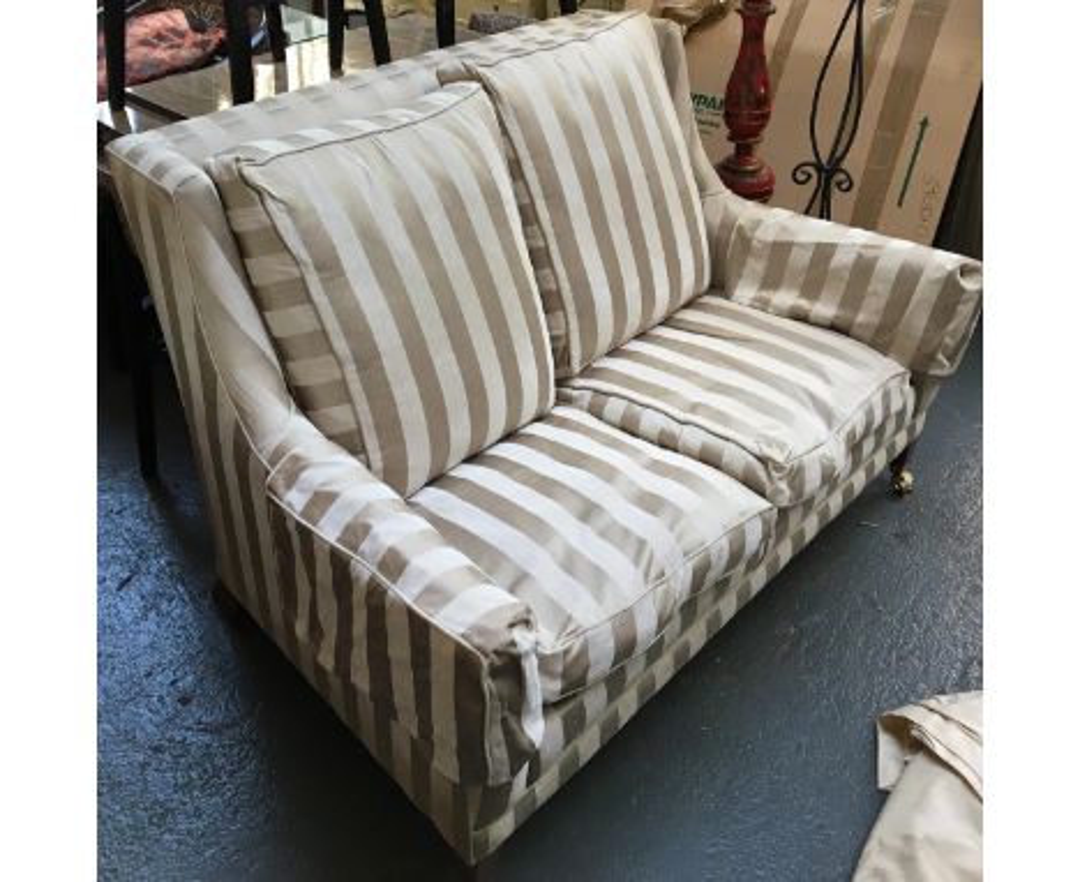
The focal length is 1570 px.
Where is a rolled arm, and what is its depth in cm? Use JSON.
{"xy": [407, 613], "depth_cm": 194.0}
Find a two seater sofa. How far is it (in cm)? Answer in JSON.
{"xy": [513, 386], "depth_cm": 246.7}
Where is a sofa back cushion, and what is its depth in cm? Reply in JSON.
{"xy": [393, 282], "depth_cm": 228.6}
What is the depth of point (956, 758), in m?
2.39
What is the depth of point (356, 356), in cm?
224.8
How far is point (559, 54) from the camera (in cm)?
268.0
